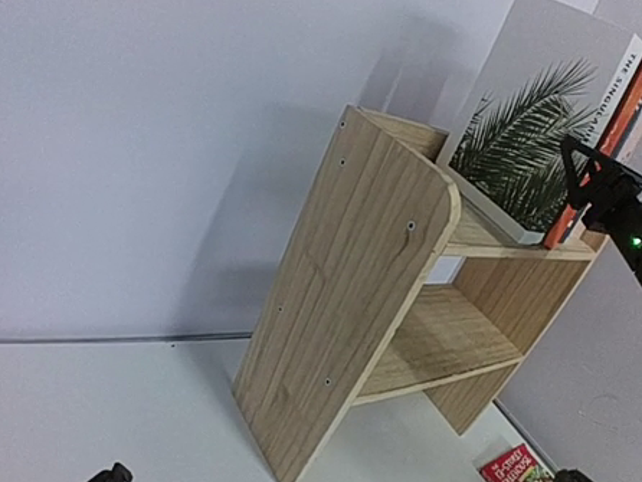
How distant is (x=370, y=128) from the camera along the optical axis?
1.648 ft

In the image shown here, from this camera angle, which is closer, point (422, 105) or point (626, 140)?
point (626, 140)

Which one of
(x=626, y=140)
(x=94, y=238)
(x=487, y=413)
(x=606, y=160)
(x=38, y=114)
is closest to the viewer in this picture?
(x=606, y=160)

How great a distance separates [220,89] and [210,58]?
0.156 feet

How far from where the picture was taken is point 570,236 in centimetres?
64.2

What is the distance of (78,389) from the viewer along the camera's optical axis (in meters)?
0.630

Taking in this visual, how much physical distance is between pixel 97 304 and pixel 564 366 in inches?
34.47

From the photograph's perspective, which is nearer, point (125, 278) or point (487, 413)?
point (125, 278)

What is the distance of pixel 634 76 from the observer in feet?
1.463

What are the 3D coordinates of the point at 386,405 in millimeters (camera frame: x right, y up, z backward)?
(118, -299, -855)

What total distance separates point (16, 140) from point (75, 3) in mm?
180

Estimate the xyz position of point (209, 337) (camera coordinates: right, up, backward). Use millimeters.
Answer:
(-198, -169, -841)

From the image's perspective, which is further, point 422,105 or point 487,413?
point 487,413

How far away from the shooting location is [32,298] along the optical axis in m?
0.644

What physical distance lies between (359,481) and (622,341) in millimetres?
554

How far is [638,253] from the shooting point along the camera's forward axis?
1.305 ft

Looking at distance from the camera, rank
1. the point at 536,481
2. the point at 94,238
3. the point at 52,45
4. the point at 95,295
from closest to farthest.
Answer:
the point at 52,45 < the point at 94,238 < the point at 95,295 < the point at 536,481

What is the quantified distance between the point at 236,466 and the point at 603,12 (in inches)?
42.47

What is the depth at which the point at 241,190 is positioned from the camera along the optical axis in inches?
28.61

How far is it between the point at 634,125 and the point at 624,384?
527 millimetres

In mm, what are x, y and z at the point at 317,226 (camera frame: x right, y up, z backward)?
(-4, 17, -571)

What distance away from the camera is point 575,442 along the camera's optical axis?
33.32 inches

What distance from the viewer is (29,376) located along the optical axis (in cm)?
60.7
